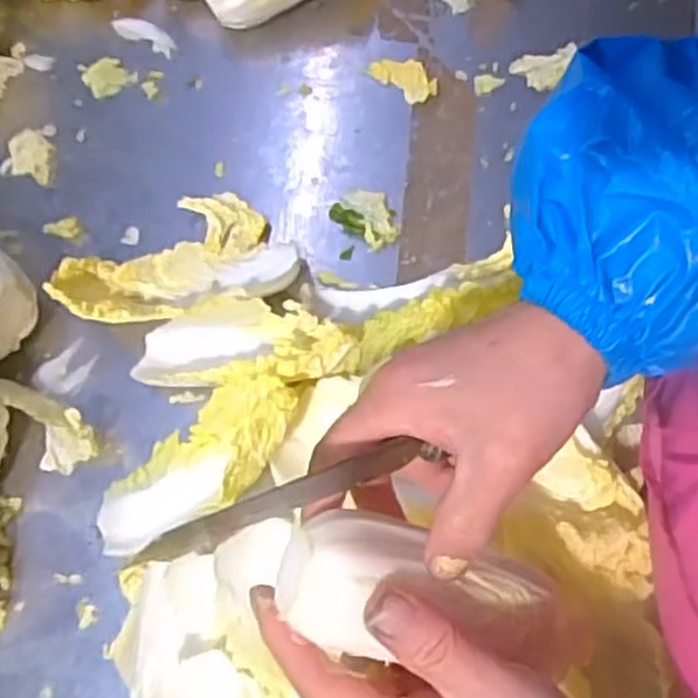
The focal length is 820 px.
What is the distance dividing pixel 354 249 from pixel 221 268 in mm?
85

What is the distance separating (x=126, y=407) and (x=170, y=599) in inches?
5.06

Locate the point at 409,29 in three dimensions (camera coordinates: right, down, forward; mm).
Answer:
(48, -228, 585)

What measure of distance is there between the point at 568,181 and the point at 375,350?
0.668ft

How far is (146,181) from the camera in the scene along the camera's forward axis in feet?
1.902

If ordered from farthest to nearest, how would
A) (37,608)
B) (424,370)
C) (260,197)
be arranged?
(260,197) > (37,608) > (424,370)

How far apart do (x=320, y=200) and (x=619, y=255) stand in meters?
0.303

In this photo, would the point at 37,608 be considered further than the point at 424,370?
Yes

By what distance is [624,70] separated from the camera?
31.1 centimetres

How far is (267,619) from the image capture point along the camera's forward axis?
0.320 metres

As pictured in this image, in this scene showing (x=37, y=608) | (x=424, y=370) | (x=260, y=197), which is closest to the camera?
(x=424, y=370)

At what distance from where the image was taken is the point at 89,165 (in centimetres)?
59.0

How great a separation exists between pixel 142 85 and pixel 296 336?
225 mm

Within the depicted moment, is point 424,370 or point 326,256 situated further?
point 326,256

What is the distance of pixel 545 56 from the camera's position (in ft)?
1.814

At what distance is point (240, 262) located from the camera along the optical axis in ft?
1.783

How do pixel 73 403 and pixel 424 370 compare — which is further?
pixel 73 403

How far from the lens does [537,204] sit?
0.311 meters

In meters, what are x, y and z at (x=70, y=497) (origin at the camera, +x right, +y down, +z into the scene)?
(-0.156, 0.087, 0.525)

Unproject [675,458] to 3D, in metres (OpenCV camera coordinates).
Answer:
(0.145, 0.049, 0.341)

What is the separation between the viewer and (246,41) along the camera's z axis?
0.609 metres

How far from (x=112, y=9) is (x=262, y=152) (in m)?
0.164

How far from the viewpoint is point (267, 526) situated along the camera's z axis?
1.476 ft
